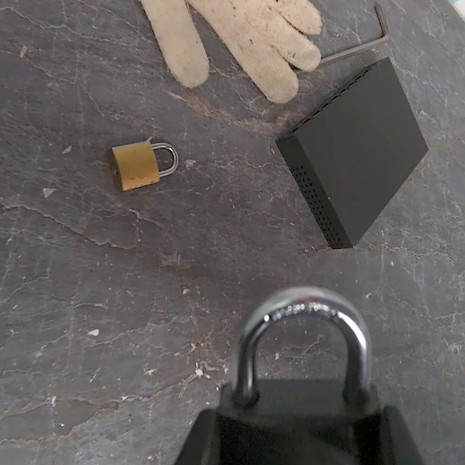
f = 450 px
- If the brass padlock at (135, 164) stays put and the silver shackle is nudged sideways toward it, is the silver shackle nudged right or left?
- left
- If fog creeps into the image from the top edge, which of the silver shackle or the brass padlock at (135, 164) is swallowed first?
- the brass padlock
- Counting pixel columns from the left edge, does the brass padlock at (135, 164) sit in a higher-numbered column than the black padlock at (299, 427)?
- no
- Sweeping sideways from the photo's centre, which direction gets you to the edge without ever passing the black box at (353, 150), left or right?
- left
- At a constant speed, which of the black padlock at (299, 427) or the brass padlock at (135, 164) would the camera reach sooner if heading straight for it?
- the black padlock
- When resizing the outline of the black padlock at (299, 427) to match the black box at (353, 150), would a scale factor below 1 be an error?
- yes
